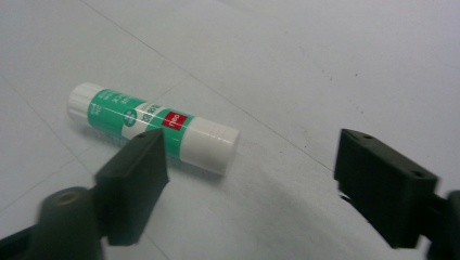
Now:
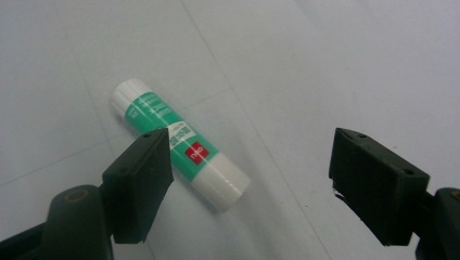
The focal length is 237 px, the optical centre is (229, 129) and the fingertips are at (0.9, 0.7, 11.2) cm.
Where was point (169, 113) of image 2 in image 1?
[132, 99]
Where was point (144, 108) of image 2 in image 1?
[106, 101]
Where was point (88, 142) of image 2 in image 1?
[54, 166]
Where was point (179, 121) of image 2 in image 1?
[146, 102]
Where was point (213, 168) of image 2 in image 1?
[195, 129]
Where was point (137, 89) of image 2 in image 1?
[92, 87]
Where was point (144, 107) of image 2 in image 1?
[106, 100]
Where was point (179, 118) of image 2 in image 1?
[145, 101]
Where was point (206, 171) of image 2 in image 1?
[190, 134]
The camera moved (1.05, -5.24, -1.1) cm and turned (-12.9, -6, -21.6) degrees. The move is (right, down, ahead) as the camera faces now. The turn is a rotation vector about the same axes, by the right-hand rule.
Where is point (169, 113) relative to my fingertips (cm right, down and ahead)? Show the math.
Match in image 1: (132, 99)
Lens distortion: small
Without the rotation = (132, 99) rotated by (12.9, 6, 21.6) degrees = (182, 14)
Parallax in y = 14 - 113 = -99 px
Pixels from centre = 14 - 129 = -115 px
Depth = (focal length * move down - pixels from centre * move ahead) / parallax = (237 * (-5.24) - (-115) * (-1.1)) / (-99) = (-1241.88 - 126.5) / (-99) = -1368.38 / (-99) = 13.8 cm
Right of the camera = (x - centre x) * depth / focal length = (169 - 229) * 13.8 / 237 = -3.5 cm
Down from the camera = (y - centre y) * depth / focal length = (113 - 129) * 13.8 / 237 = -0.9 cm
From the fingertips = (right, down, depth) - fingertips = (-3.5, -0.9, 13.8) - (0.9, 0.7, 11.2) = (-4.4, -1.6, 2.6) cm
Between the fingers? no
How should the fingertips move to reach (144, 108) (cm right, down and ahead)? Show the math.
Match in image 1: (106, 101)
Lens distortion: small
Without the rotation = (106, 101) rotated by (12.9, 6, 21.6) degrees = (157, 7)
Parallax in y = 7 - 108 = -101 px
Pixels from centre = 7 - 129 = -122 px
Depth = (focal length * move down - pixels from centre * move ahead) / parallax = (237 * (-5.24) - (-122) * (-1.1)) / (-101) = (-1241.88 - 134.2) / (-101) = -1376.08 / (-101) = 13.6 cm
Right of the camera = (x - centre x) * depth / focal length = (144 - 229) * 13.6 / 237 = -4.9 cm
Down from the camera = (y - centre y) * depth / focal length = (108 - 129) * 13.6 / 237 = -1.2 cm
From the fingertips = (right, down, depth) - fingertips = (-4.9, -1.2, 13.6) - (0.9, 0.7, 11.2) = (-5.8, -1.9, 2.4) cm
Between the fingers? no
